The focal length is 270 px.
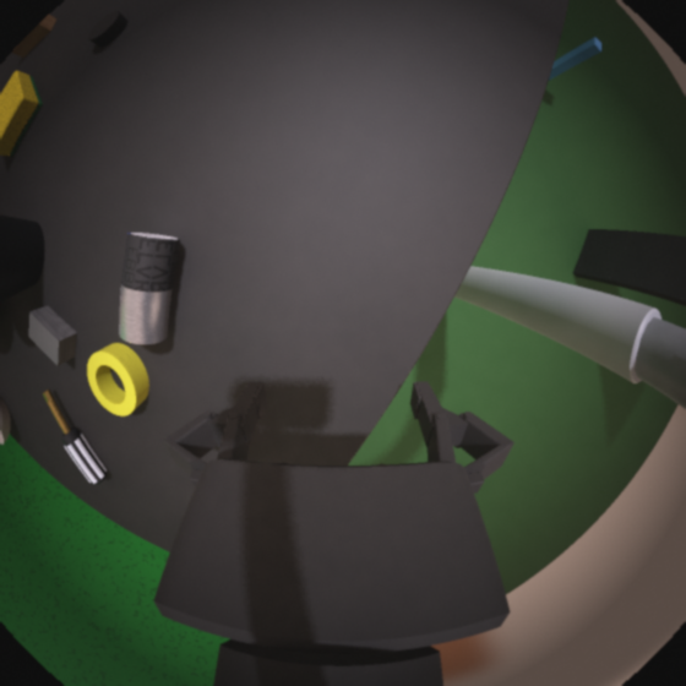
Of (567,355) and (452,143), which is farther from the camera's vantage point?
(567,355)

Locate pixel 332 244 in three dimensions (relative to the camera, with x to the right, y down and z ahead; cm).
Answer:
(-0.6, -5.6, 14.8)

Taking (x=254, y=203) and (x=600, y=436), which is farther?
(x=600, y=436)

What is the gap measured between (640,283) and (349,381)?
1115 mm

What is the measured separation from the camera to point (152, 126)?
0.111 meters

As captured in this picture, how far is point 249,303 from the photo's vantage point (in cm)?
15.6

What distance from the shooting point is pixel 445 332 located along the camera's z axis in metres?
0.935

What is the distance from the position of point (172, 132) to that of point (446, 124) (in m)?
0.175

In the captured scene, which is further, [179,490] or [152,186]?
[179,490]

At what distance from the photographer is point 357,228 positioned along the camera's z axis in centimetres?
14.6

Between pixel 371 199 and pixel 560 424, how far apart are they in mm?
1659

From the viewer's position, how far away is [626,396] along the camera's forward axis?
1.173 metres

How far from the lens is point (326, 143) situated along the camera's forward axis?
12.8cm

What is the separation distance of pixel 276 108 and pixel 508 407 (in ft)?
4.307

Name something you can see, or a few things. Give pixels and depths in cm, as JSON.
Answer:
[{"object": "battery", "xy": [147, 287], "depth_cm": 11.9}, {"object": "screwdriver", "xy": [77, 446], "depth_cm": 16.7}, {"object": "block", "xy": [53, 335], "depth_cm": 12.8}]

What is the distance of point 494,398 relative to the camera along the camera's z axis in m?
1.045

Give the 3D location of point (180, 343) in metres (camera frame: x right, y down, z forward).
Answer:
(-0.108, 0.000, 0.161)

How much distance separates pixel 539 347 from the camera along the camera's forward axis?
983mm
